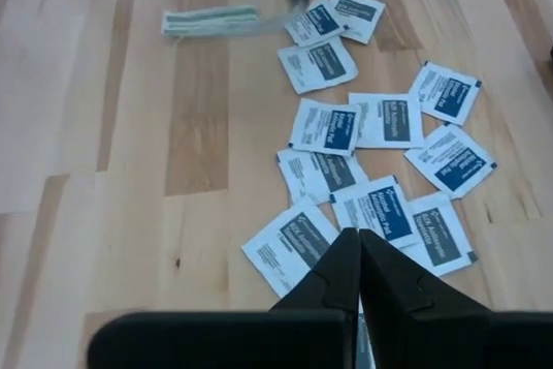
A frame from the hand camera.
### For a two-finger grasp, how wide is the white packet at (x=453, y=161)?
5.0 cm

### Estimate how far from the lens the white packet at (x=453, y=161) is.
25.0 cm

